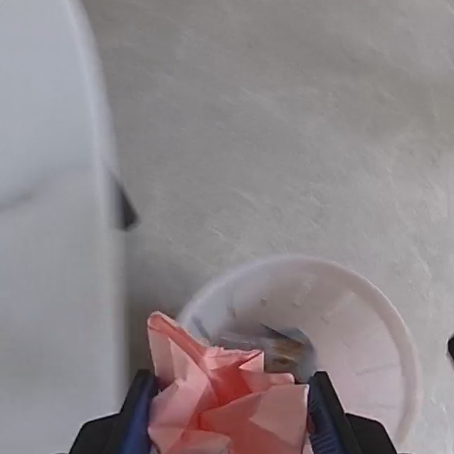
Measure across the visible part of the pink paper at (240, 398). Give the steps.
Physical size ~ 3.8 cm
Endpoints: (163, 388), (306, 407)
Apparent size = sqrt((306 - 163)**2 + (407 - 388)**2) = 144 px
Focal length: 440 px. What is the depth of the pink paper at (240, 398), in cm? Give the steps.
Distance from the camera = focal length * physical size / apparent size = 440 * 3.8 / 144 = 11.6 cm
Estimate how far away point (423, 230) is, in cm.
100.9
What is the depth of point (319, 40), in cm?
116.5
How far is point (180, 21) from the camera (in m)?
1.166
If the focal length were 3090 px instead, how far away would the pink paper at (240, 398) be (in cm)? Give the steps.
Distance from the camera = focal length * physical size / apparent size = 3090 * 3.8 / 144 = 81.5 cm
